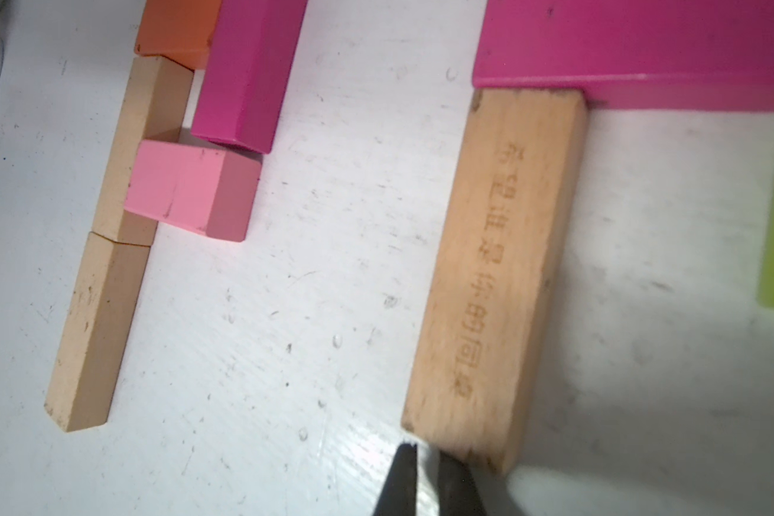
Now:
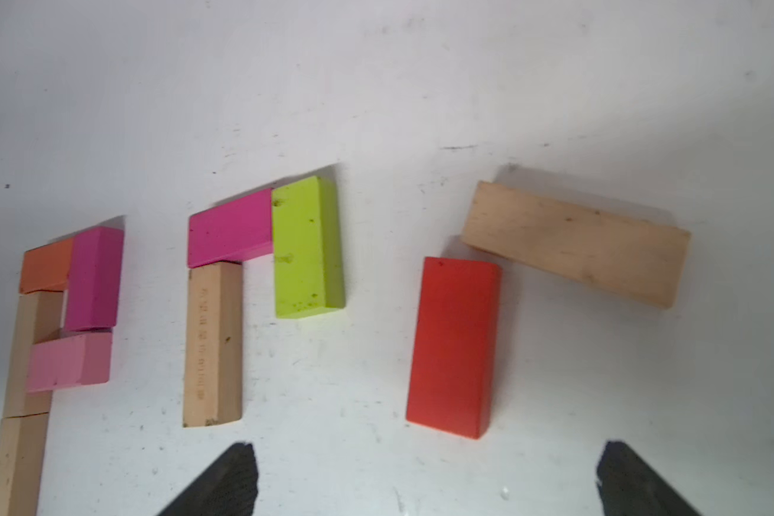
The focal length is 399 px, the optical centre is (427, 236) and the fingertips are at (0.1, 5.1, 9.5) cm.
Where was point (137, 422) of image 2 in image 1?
[284, 335]
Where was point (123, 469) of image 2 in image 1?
[247, 395]
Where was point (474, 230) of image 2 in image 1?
out of view
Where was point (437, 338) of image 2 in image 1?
out of view
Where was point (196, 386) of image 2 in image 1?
[453, 361]
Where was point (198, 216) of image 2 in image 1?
out of view
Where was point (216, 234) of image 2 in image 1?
[578, 19]
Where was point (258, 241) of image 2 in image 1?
[740, 63]
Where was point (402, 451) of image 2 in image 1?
out of view
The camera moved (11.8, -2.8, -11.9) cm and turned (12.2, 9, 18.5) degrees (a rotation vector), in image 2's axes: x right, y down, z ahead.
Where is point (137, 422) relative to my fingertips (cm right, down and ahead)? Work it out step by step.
Same point in image 1: (284, 335)
Lens distortion: small
With the camera's turn undone = (284, 335) rotated by (-12.2, -9, -18.5) degrees = (253, 502)
Disparity in x = 253 - 137 = 116 px
Pixels from centre = 253 - 427 = -174 px
Depth = (focal length × move right - pixels from centre × move ahead) / disparity = (399 × 11.8 - (-174) × (-11.9)) / 116 = (4708.2 - 2070.6) / 116 = 2637.6 / 116 = 22.7 cm
Right of the camera ≈ -16.5 cm
Down from the camera ≈ 10.0 cm
From the fingertips = (right, down, depth) - fingertips = (-16.5, 10.0, 22.7) - (0.1, 5.1, 9.5) = (-16.6, 4.9, 13.2) cm
Between the fingers? no
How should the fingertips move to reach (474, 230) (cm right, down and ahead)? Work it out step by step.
Same point in image 1: out of view, so can't triangulate
Depth ≈ 15.8 cm
Right of the camera = (x - centre x) × depth / focal length = (474 - 427) × 15.8 / 399 = 1.9 cm
Down from the camera = (y - centre y) × depth / focal length = (230 - 236) × 15.8 / 399 = -0.2 cm
From the fingertips = (right, down, depth) - fingertips = (1.9, -0.2, 15.8) - (0.1, 5.1, 9.5) = (1.8, -5.3, 6.3) cm
Between the fingers? no
